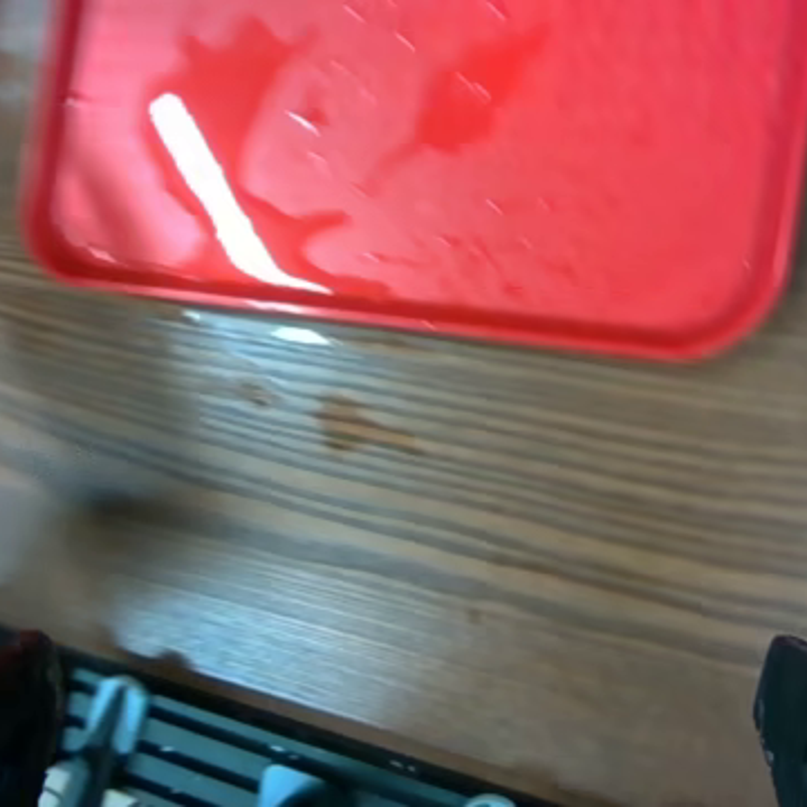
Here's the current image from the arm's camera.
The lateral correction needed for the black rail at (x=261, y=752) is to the left.
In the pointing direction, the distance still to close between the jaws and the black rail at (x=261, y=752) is 19.2 cm.
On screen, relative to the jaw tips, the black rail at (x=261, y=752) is lower.
